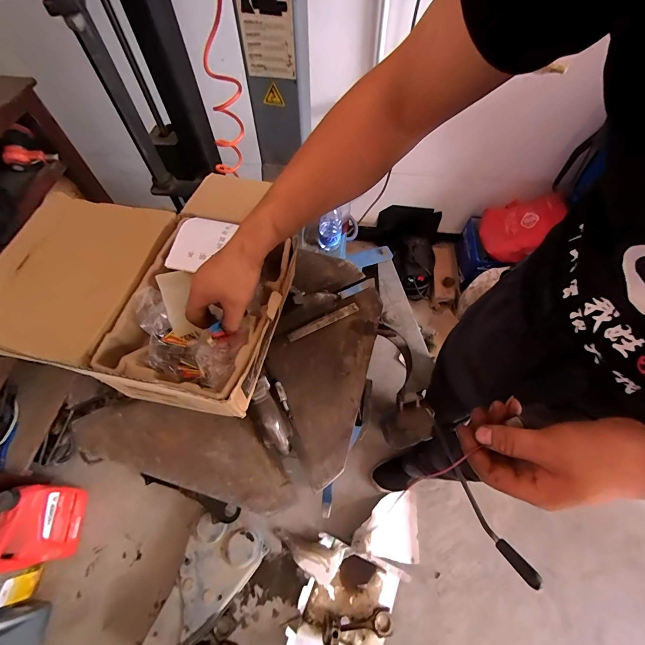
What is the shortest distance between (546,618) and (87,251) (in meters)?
1.52

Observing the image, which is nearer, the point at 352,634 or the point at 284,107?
the point at 284,107

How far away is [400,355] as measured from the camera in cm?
135.0

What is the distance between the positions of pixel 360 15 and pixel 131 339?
1137mm

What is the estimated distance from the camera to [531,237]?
119.9 centimetres

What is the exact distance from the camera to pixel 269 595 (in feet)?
3.19

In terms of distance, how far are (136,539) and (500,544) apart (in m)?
1.10

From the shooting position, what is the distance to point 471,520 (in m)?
1.06

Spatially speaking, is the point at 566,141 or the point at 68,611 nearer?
the point at 68,611

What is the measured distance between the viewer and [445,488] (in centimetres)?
110.3

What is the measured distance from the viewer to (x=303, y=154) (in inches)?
13.71

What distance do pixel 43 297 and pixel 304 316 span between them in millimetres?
446

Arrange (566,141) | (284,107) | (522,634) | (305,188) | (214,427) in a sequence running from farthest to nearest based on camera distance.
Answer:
(566,141) > (522,634) > (284,107) > (214,427) > (305,188)

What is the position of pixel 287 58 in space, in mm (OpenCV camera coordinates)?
(-70, -531, 632)

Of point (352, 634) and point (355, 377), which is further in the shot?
point (352, 634)

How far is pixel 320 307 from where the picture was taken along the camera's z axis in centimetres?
63.8

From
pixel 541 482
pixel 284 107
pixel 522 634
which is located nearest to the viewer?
pixel 541 482

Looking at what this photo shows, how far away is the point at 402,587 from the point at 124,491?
0.98 m

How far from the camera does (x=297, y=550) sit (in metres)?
1.01

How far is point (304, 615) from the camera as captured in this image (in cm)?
94.2

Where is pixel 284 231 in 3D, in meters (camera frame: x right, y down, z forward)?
(-0.045, -0.107, 0.370)

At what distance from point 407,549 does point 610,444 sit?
1.01 metres

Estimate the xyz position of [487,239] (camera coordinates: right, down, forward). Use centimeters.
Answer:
(66.7, -33.4, 126.8)
